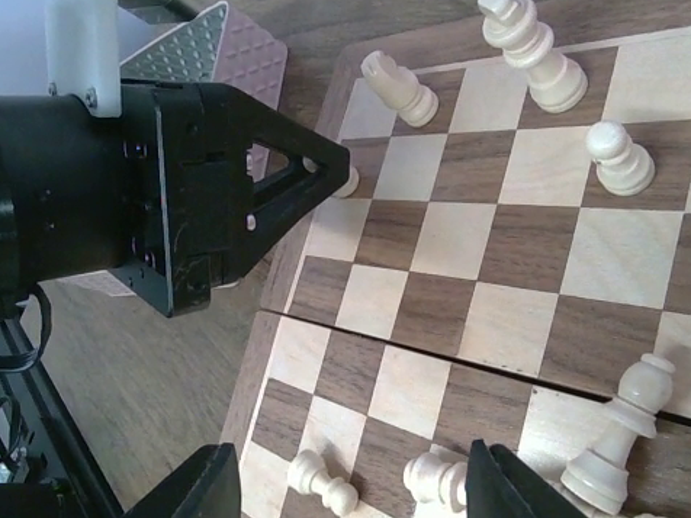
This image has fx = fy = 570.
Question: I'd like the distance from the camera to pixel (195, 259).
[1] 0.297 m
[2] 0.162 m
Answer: 2

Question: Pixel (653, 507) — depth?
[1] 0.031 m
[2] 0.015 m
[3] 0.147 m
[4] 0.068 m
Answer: 3

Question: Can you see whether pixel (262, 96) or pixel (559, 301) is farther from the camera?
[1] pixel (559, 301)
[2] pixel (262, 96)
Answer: 2

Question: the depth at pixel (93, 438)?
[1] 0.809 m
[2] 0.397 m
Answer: 2

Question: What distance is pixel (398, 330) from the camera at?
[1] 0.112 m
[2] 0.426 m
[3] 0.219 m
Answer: 3

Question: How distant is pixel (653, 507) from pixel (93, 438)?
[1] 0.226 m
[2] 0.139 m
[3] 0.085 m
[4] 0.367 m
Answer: 4

